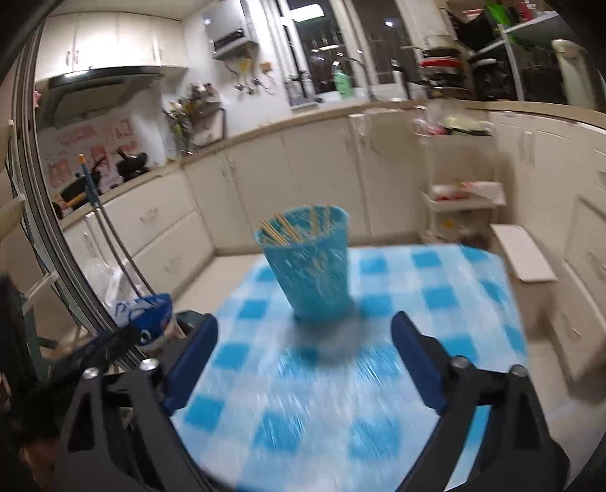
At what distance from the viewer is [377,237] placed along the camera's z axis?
1308mm

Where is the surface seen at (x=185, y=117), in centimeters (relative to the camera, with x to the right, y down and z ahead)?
(-100.9, -115.2, 153.5)

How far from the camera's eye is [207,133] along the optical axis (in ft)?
5.33

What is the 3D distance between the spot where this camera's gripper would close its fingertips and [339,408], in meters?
0.19

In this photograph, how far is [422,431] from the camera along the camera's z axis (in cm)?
17.5

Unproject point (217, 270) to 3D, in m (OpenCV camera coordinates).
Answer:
(-0.614, 0.116, 1.548)

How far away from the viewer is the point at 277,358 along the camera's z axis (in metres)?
0.33

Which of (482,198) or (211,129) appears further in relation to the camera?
(211,129)

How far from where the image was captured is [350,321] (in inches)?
14.17

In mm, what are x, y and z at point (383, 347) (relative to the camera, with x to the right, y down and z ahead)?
(111, 134, 299)

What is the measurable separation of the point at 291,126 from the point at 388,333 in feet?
3.68

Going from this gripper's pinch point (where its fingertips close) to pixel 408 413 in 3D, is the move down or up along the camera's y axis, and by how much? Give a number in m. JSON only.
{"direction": "down", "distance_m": 0.148}

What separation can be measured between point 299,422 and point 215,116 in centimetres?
204.7

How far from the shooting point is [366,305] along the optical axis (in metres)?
0.38

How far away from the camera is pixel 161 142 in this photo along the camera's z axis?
1.70m

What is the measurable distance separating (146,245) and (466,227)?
1693 mm

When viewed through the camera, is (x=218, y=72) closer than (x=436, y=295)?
No

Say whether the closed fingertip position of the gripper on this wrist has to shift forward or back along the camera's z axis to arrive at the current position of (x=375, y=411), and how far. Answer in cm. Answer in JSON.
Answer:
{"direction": "forward", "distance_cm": 8.9}

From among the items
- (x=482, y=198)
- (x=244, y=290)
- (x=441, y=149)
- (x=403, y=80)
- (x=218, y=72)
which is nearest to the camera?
(x=244, y=290)

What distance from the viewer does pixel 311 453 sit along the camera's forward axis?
0.19 metres

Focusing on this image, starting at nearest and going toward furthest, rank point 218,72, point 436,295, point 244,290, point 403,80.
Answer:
point 436,295, point 244,290, point 403,80, point 218,72

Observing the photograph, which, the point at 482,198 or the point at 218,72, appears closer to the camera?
the point at 482,198

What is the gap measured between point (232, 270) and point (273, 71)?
1.53 m

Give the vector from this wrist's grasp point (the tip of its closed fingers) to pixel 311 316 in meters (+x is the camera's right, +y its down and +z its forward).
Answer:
(0.009, 0.063, 0.231)

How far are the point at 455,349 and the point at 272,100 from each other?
6.125 ft

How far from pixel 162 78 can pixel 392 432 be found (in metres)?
2.36

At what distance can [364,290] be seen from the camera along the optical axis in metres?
0.41
